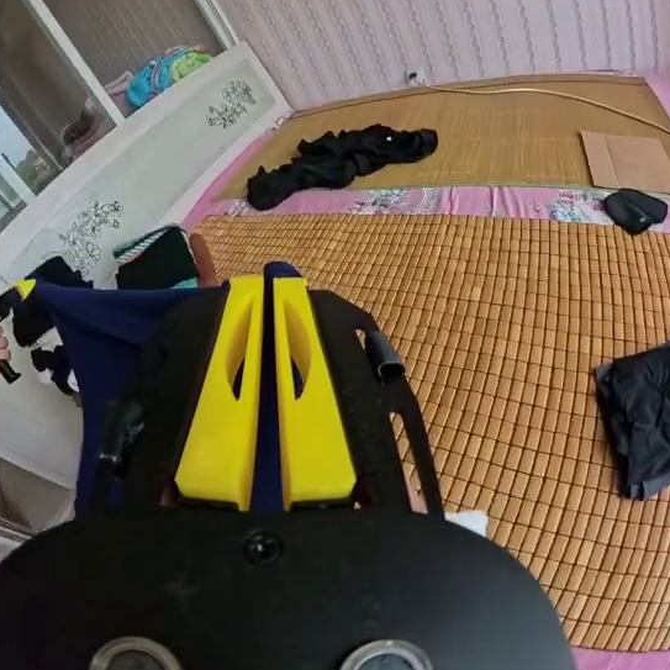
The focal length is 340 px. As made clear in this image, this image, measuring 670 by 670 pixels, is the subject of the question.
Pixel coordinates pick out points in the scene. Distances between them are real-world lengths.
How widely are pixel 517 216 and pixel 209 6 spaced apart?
6.324ft

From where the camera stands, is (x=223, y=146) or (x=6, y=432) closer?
(x=6, y=432)

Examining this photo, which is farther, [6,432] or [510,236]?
[6,432]

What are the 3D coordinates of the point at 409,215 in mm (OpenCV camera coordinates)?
(213, -320, 912)

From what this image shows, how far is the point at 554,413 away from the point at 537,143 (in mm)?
835

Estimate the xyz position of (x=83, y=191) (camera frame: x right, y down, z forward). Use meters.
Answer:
(-0.947, -0.523, 0.994)

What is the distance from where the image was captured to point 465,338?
26.19 inches

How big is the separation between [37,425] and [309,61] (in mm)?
2268

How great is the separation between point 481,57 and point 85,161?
177.9cm

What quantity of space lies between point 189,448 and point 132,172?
1490mm

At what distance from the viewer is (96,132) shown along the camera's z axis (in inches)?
42.10

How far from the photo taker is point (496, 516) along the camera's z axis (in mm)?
476

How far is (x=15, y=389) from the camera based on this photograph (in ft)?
3.315

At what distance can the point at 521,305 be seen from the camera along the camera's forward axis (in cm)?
65.4

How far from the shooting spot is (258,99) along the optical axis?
1.567 metres

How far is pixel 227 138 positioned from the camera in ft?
4.816

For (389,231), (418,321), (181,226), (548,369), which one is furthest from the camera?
(181,226)

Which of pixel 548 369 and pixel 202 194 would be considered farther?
pixel 202 194

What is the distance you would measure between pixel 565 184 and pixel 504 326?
0.485 metres

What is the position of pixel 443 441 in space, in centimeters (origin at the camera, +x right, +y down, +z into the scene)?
(18.6, 18.1, 57.3)

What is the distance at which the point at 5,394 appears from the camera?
3.220ft

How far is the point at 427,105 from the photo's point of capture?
124.4 centimetres

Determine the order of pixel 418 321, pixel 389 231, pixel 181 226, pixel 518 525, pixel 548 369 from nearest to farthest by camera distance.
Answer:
pixel 518 525, pixel 548 369, pixel 418 321, pixel 389 231, pixel 181 226
